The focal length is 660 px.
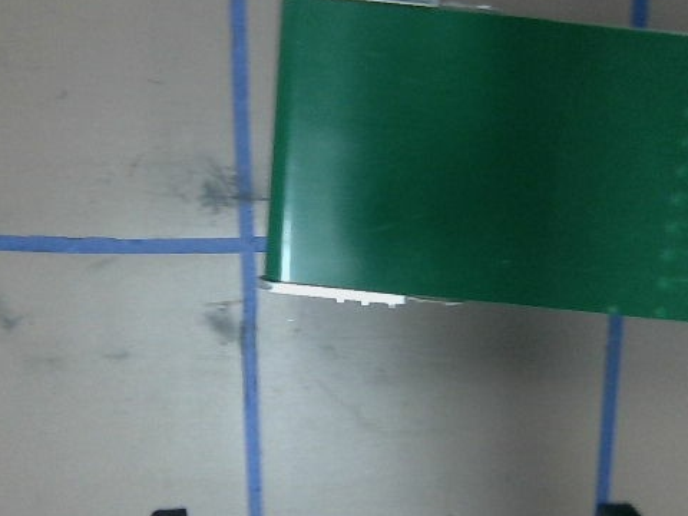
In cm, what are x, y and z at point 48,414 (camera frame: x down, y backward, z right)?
(10.9, -45.5, -20.5)

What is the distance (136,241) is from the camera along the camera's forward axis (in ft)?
1.423

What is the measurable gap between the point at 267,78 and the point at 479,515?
0.329 metres

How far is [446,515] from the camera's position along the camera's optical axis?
0.461m

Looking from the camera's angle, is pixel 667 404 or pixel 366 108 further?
pixel 667 404

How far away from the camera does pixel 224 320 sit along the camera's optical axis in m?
0.441

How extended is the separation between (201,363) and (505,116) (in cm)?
25.1

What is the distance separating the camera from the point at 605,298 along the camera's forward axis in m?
0.363

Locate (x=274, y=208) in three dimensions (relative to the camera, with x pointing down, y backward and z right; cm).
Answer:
(-2.7, -35.9, -3.8)

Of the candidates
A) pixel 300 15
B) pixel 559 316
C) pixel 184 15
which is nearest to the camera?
pixel 300 15

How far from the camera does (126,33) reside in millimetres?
413

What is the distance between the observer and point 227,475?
1.508 ft

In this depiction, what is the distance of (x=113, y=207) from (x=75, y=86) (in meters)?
0.078

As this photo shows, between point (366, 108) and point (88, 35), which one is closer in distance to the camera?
point (366, 108)

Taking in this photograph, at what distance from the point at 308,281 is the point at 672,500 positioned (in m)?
0.307

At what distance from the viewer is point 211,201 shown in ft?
1.404

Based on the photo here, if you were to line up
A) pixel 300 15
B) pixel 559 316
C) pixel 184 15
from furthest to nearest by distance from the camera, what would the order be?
pixel 559 316, pixel 184 15, pixel 300 15

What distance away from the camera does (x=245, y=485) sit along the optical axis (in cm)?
46.1

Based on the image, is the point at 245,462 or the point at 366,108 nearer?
the point at 366,108

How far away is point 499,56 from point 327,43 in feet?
0.292

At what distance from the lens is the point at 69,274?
0.438m

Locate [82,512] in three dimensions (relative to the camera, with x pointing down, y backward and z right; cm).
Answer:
(18.2, -46.6, -18.7)

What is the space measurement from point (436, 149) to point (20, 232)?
0.277 m
